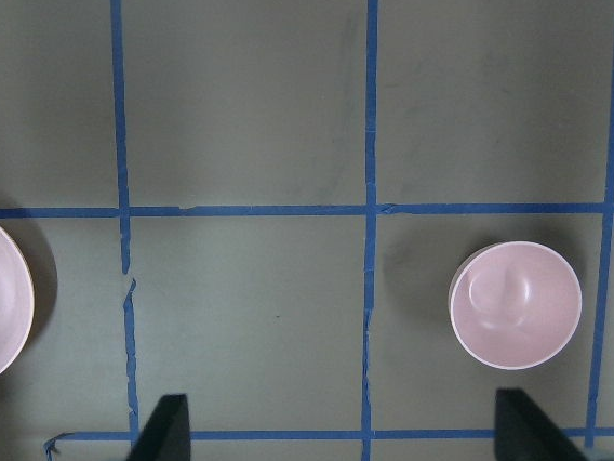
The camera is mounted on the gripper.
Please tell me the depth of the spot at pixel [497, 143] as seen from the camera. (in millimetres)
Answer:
~491 mm
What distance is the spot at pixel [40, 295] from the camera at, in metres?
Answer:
~0.503 m
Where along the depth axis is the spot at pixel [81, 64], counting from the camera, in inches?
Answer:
~18.6 in
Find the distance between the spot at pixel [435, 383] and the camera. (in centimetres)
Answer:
~52.6 cm
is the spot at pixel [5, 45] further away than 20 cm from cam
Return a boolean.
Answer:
True
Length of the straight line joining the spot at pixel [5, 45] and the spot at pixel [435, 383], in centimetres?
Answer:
~54.0 cm
